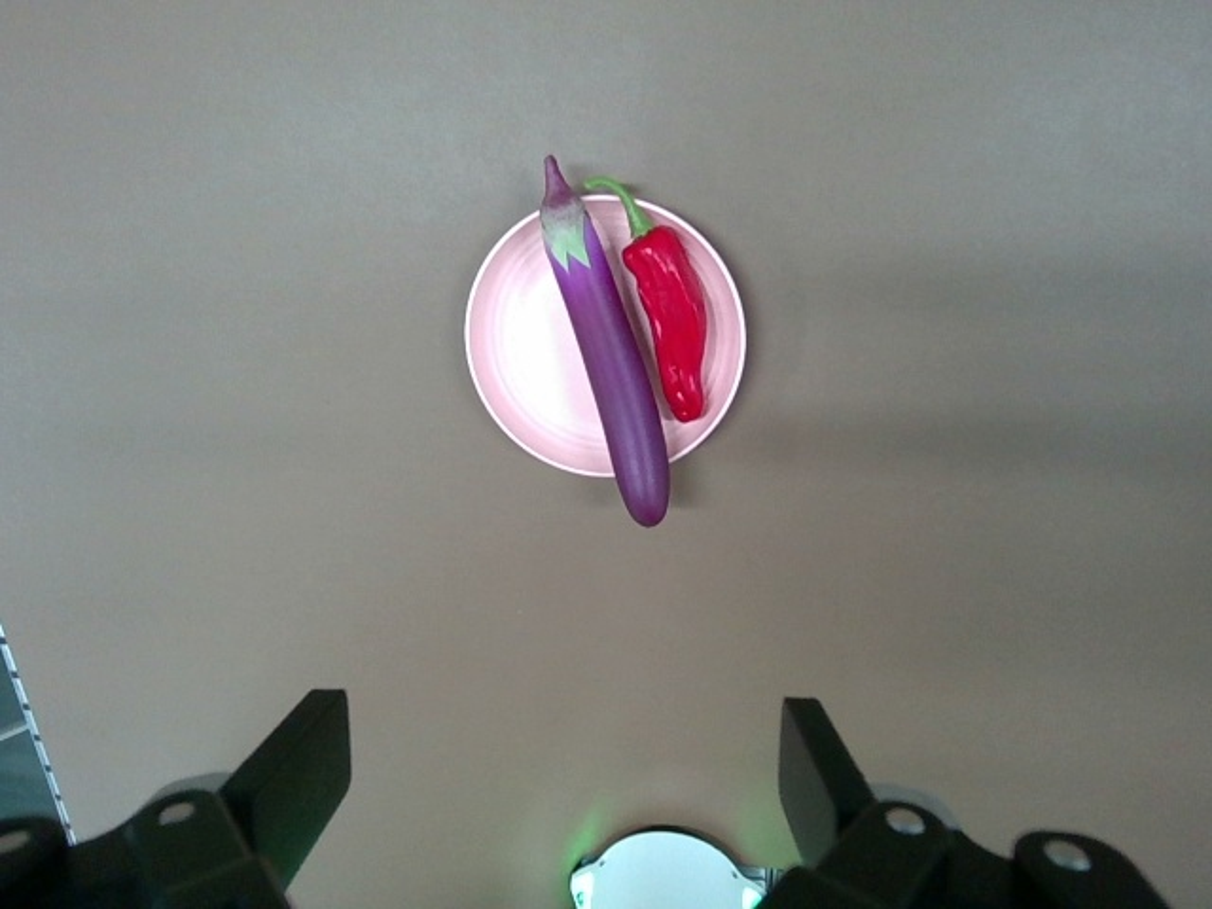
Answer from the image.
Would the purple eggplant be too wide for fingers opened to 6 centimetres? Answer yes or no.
no

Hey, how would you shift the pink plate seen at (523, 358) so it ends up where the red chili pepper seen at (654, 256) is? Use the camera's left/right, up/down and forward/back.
right 9.2 centimetres, up 5.6 centimetres and back 6.8 centimetres

